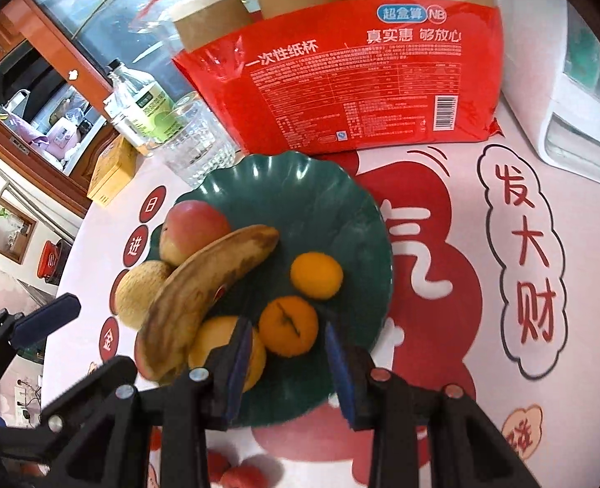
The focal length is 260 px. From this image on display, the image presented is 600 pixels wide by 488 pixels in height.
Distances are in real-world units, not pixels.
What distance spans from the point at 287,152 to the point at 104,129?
1390 millimetres

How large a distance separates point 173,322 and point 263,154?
183 mm

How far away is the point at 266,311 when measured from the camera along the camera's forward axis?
0.517 ft

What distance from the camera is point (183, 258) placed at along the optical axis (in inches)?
6.98

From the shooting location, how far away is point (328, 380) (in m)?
0.137

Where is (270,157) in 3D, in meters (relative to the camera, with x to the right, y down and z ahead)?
(-0.028, -0.084, 0.235)

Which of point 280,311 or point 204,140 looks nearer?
point 280,311

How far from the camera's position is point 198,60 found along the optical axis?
0.145 m

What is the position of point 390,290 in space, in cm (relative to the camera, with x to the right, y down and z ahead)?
(5.6, 2.8, 14.8)

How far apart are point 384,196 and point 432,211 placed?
0.143 ft

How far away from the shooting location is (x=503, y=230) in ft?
0.524

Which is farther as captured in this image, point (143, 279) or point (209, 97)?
point (209, 97)

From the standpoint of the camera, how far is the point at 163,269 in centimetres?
17.2

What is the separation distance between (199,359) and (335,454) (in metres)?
0.115

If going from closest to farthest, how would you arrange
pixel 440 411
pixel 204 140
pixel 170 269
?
pixel 440 411 < pixel 170 269 < pixel 204 140

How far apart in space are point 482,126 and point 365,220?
0.165m

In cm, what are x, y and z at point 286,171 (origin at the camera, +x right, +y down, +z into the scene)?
(-1.2, -6.7, 22.8)

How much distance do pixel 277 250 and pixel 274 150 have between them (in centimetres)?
10.5

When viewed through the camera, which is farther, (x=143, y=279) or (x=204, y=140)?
(x=204, y=140)

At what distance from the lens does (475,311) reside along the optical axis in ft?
0.474

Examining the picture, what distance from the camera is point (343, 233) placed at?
0.614ft

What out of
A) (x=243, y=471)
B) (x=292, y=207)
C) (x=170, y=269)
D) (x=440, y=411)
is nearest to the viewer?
(x=440, y=411)

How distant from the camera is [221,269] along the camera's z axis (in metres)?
0.161
